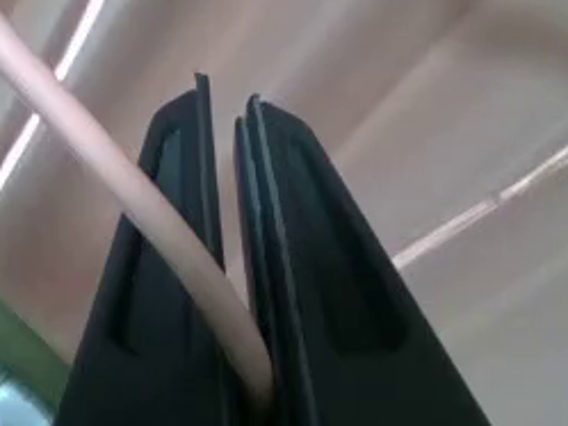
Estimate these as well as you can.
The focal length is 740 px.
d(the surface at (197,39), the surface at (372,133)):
177 millimeters
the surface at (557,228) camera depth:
621 millimeters
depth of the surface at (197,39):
653 millimeters
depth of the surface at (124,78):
709 millimeters
